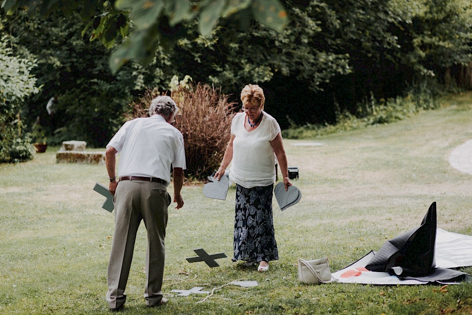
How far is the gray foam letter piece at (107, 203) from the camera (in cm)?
935.2
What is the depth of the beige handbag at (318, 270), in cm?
978.9
